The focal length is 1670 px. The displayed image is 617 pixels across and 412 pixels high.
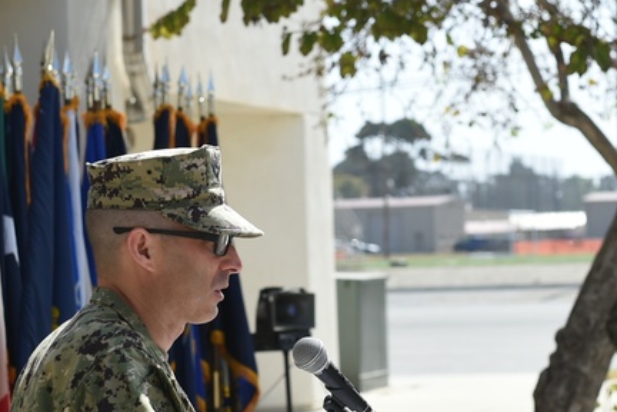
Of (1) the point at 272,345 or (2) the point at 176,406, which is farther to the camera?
(1) the point at 272,345

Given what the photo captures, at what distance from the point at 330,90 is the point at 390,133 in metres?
4.80

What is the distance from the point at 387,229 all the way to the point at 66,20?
63.7 m

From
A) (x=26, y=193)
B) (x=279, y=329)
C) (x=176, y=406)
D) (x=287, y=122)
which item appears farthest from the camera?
(x=287, y=122)

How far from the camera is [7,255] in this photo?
6316mm

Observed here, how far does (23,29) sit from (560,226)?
71784mm

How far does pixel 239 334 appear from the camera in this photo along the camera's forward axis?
7.79 m

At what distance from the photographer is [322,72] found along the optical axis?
10.9 metres

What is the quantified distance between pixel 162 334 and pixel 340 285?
16380 millimetres

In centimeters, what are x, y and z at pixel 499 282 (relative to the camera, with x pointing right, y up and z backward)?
(617, -247, -5366)

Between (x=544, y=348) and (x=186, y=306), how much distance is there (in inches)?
956

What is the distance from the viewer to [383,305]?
64.2 ft

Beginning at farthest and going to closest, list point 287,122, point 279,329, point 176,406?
1. point 287,122
2. point 279,329
3. point 176,406

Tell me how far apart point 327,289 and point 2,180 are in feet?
37.6

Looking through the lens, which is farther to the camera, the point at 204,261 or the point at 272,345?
the point at 272,345

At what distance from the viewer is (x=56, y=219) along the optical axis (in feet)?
21.4

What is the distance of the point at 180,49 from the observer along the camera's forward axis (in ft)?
48.4

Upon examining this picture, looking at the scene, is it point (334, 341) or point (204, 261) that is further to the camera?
point (334, 341)

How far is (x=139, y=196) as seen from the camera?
2.92 meters

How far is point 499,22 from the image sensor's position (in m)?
10.3

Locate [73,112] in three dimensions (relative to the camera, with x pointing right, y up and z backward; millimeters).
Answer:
(-940, 374, -6722)

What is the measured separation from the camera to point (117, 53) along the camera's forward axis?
1036cm

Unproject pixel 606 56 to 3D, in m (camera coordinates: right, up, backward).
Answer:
(1.47, 0.74, -8.20)
